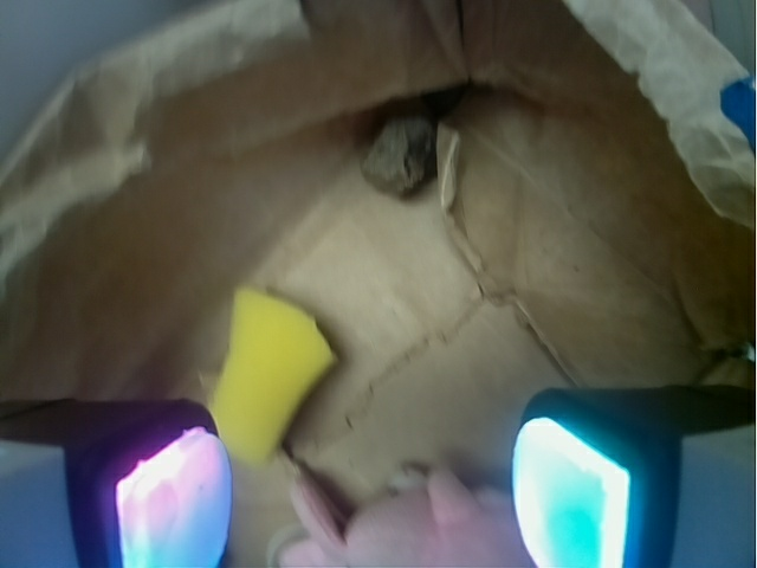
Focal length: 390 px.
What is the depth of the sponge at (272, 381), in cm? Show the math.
True span ≈ 5.5 cm
Opposite edges: (254, 464), (289, 305)
Span in pixels = sqrt((289 - 254)^2 + (464 - 305)^2) = 163 px
Depth = focal length * true span / span in pixels = 390 * 5.5 / 163 = 13.2 cm
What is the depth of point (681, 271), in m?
0.146
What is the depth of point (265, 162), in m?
0.157
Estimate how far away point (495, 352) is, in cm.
15.7
